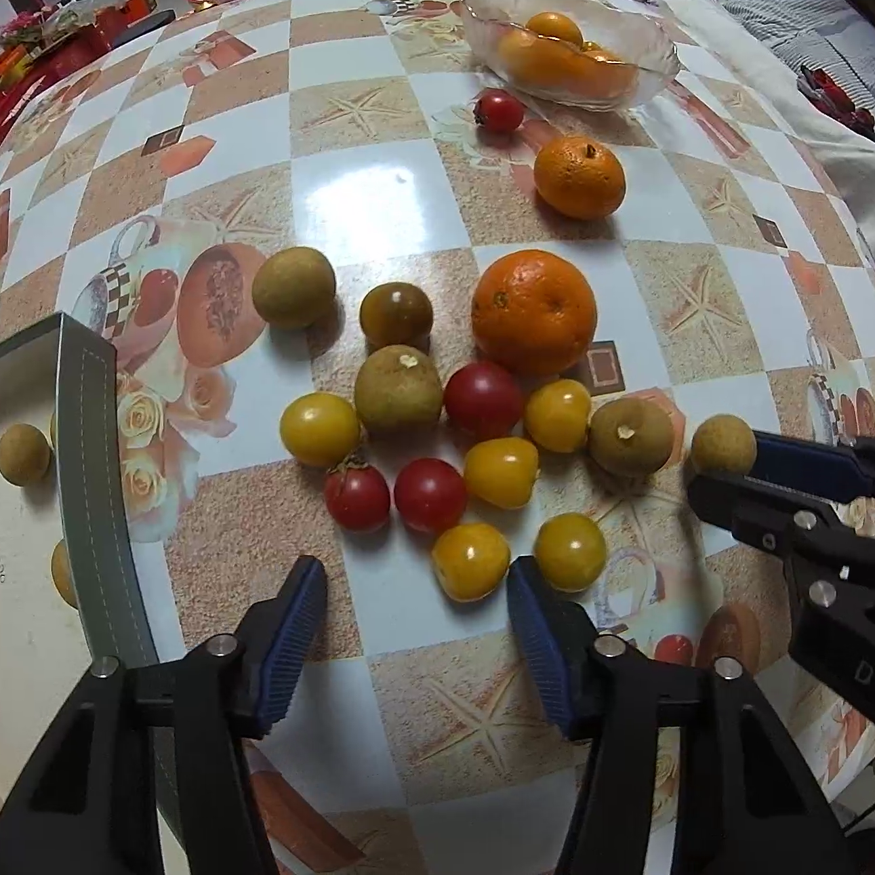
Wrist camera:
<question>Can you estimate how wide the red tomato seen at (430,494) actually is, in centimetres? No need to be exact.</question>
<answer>2 centimetres</answer>
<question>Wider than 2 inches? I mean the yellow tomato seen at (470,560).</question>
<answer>No</answer>
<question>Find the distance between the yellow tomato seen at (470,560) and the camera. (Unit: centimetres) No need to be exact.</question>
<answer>11 centimetres</answer>
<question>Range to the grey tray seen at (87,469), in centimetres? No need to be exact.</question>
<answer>11 centimetres</answer>
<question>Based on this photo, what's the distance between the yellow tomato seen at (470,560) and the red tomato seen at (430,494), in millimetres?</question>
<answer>21 millimetres</answer>
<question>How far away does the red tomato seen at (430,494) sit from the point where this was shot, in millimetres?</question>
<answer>110 millimetres</answer>
